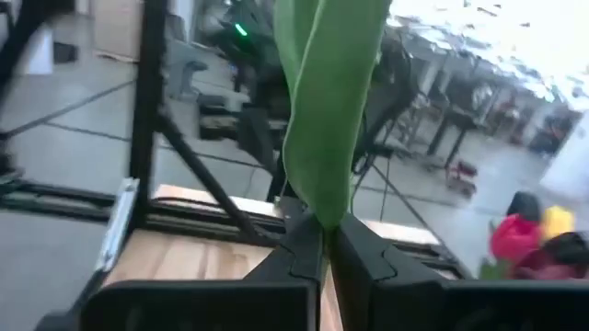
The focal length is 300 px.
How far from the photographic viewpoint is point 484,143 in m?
4.430

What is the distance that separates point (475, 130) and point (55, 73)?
18.815 ft

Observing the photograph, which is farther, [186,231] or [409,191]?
[409,191]

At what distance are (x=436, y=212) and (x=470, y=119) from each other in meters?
1.986

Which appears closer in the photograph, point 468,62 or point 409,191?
point 409,191

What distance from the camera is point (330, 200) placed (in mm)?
96

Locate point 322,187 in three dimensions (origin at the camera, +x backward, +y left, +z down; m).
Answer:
(-0.095, -0.009, 0.006)

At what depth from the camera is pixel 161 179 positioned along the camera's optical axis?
7.512ft

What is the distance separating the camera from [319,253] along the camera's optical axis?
7.1 centimetres

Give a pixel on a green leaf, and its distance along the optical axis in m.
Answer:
(324, 102), 0.086 m

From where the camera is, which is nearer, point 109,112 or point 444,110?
point 109,112

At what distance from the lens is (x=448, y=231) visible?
2845mm

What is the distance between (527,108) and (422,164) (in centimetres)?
161.2

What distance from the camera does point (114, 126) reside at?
285.4cm

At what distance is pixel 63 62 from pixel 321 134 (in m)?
5.297

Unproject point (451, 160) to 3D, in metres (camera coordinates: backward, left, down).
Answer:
(-4.349, -2.285, -0.094)

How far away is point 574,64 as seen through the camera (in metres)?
3.900

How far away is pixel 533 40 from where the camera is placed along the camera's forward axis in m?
3.914
